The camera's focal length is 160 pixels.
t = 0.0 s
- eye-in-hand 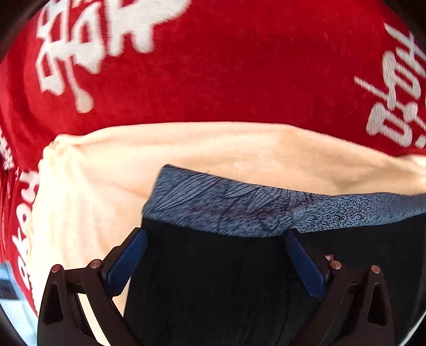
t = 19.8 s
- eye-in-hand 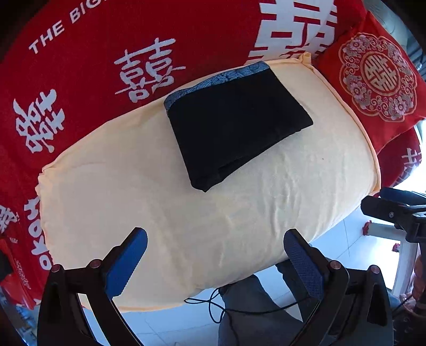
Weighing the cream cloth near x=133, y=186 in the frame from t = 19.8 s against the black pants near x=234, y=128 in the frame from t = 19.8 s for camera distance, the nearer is the black pants.
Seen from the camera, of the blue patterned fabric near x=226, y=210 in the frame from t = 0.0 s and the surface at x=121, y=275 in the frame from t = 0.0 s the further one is the blue patterned fabric near x=226, y=210 in the frame from t = 0.0 s.
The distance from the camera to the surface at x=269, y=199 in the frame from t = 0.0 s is 14.8 cm.
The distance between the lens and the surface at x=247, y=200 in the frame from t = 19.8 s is 32.9 cm.
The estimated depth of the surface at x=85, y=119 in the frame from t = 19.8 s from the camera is 30.6 cm.
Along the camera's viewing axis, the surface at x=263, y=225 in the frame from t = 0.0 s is 13.9 cm out.
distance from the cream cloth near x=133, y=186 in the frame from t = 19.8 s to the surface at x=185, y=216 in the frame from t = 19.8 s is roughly 14.0 cm
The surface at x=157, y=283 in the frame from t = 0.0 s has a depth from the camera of 11.8 cm.
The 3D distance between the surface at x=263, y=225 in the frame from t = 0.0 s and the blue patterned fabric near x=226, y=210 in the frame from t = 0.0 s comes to 3.6 cm.
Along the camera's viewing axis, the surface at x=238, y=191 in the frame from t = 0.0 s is 15.4 cm out.
